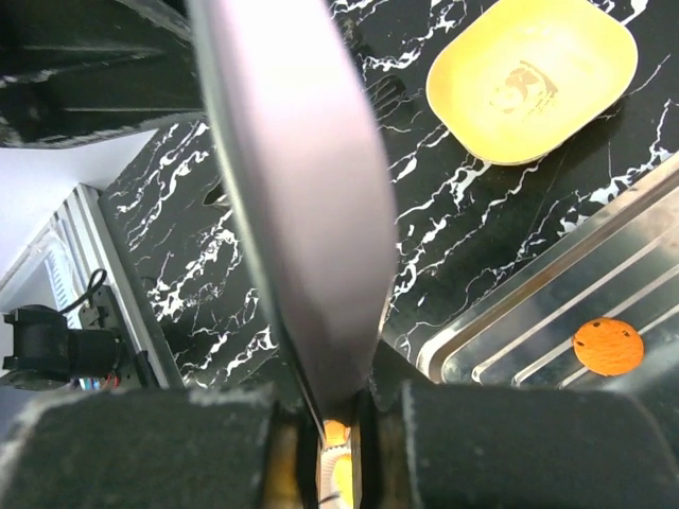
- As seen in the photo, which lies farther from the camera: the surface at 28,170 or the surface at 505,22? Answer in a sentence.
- The surface at 28,170 is deeper.
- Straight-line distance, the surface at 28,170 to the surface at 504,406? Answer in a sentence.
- They're about 31.4 inches apart.
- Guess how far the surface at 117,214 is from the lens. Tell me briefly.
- Approximately 24.7 inches.
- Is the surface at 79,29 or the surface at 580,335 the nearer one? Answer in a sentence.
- The surface at 79,29 is closest.
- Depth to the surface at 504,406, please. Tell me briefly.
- About 1.3 inches.
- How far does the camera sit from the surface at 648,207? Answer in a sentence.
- The depth is 12.4 inches.
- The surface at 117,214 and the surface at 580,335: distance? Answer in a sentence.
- They're about 24.6 inches apart.
